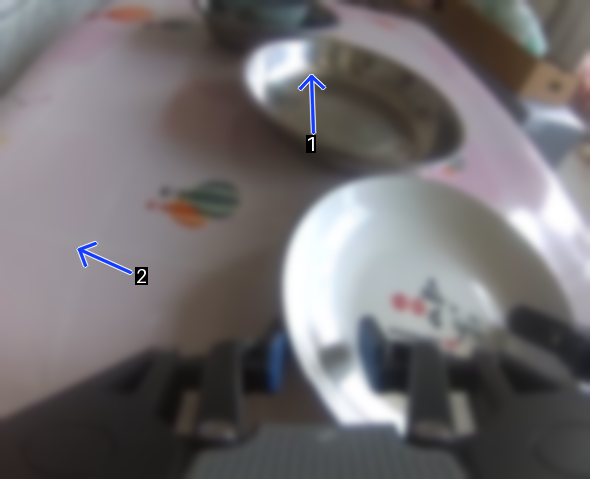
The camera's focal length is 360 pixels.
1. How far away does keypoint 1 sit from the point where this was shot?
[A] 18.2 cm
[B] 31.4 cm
[B] 31.4 cm
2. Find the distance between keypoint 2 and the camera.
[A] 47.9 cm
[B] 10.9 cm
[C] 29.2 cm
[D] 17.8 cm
[D] 17.8 cm
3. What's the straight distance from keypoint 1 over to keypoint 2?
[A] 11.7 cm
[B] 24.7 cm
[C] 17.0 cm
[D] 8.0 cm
[B] 24.7 cm
